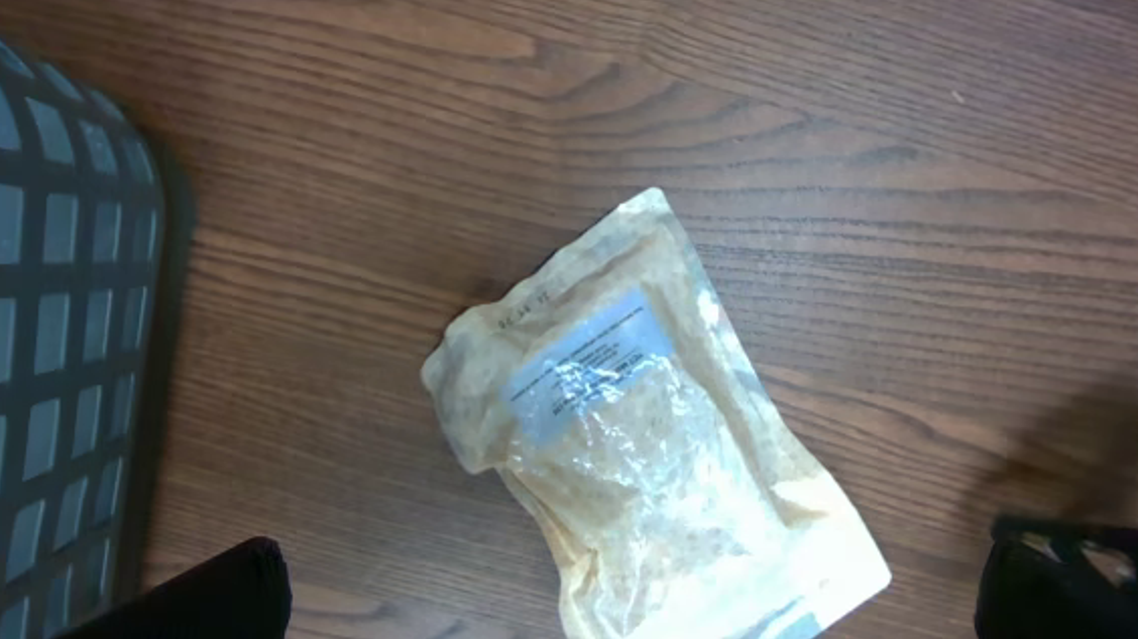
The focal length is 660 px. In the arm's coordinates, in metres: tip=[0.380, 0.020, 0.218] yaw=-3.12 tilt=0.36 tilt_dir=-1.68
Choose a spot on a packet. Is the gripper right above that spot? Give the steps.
Packet: at (590, 377)
Where the gripper would land: (599, 382)
Offset right in the image ≈ -0.003 m
Offset up in the image ≈ 0.002 m
Image right, in the arm's axes = (cos(yaw), sin(yaw)) = (cos(-3.12), sin(-3.12)) = (-1.000, -0.022)
Image up, in the arm's axes = (-sin(yaw), cos(yaw)) = (0.022, -1.000)
Move = offset right * image right + offset up * image up = -0.003 * (-1.000, -0.022) + 0.002 * (0.022, -1.000) = (0.003, -0.002) m
Target = tip + move = (0.380, 0.020) + (0.003, -0.002) = (0.383, 0.018) m
Distance to move = sqrt(0.003^2 + (-0.002)^2) = 0.004 m
Lined up (within 0.02 m)? 0.004 < 0.02, so yes
